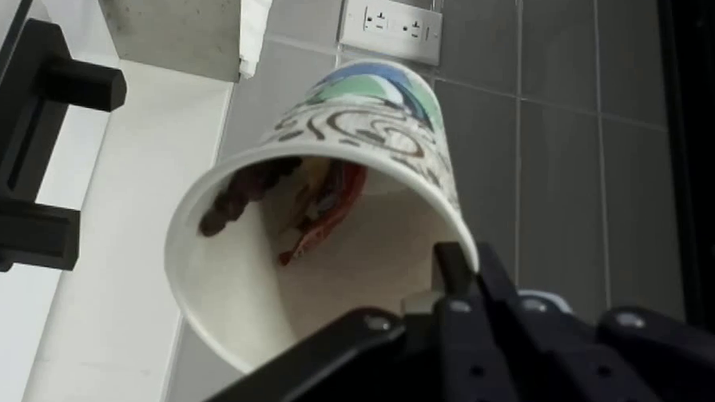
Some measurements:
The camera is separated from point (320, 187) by 22 cm.
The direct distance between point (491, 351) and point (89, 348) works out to 46 cm.
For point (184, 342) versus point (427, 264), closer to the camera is point (427, 264).
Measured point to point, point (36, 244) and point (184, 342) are 21 cm apart.
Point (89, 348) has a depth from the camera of 48 cm.
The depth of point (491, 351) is 10 cm.
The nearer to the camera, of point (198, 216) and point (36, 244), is point (198, 216).
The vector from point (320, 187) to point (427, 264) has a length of 5 cm.
